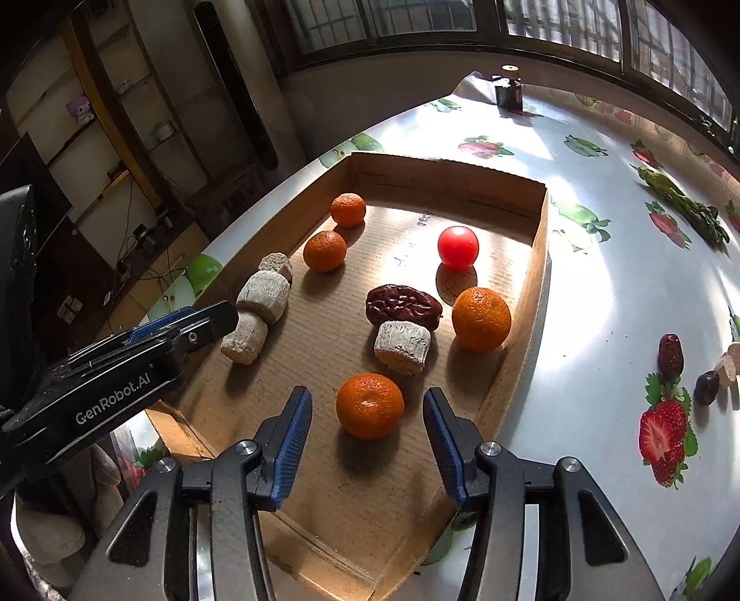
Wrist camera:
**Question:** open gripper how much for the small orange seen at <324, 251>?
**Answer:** 3.3 cm

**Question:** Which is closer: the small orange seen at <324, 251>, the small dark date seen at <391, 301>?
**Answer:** the small dark date

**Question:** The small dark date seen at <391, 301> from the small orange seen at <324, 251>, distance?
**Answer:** 7.4 cm

